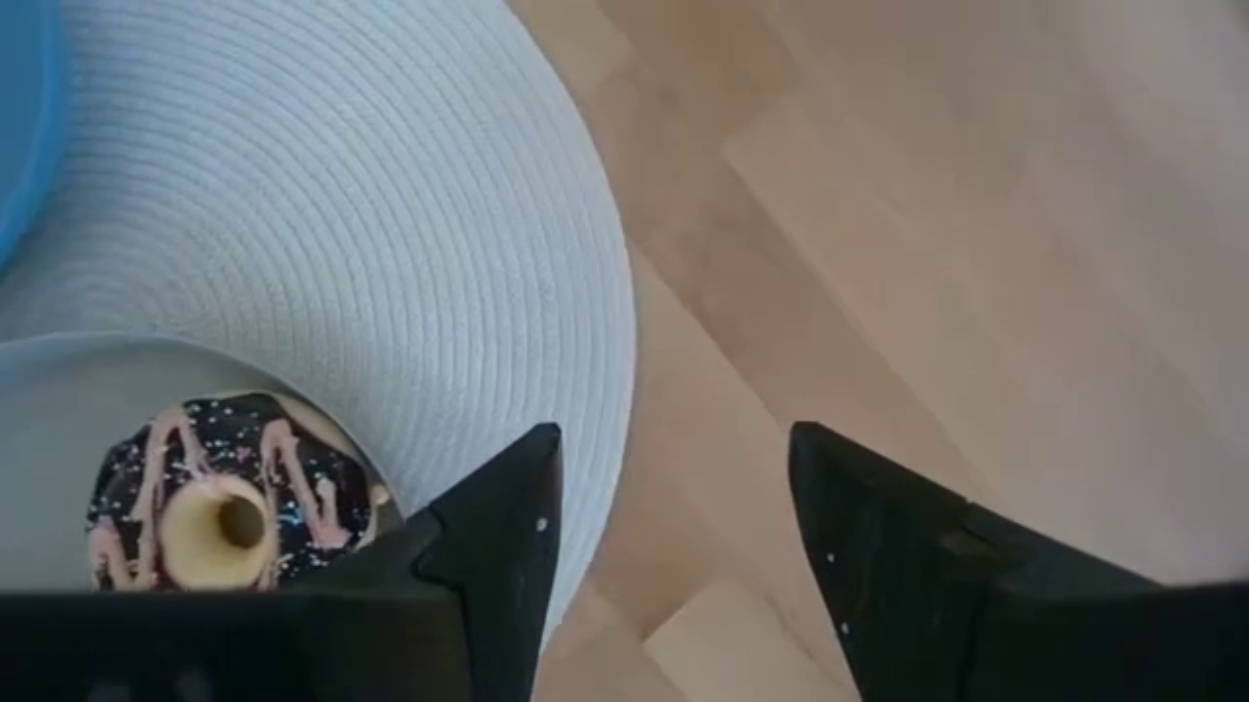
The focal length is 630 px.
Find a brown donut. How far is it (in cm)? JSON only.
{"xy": [219, 511], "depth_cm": 19.0}
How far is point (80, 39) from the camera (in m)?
0.21
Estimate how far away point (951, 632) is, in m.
0.06
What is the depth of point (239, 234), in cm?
21.4
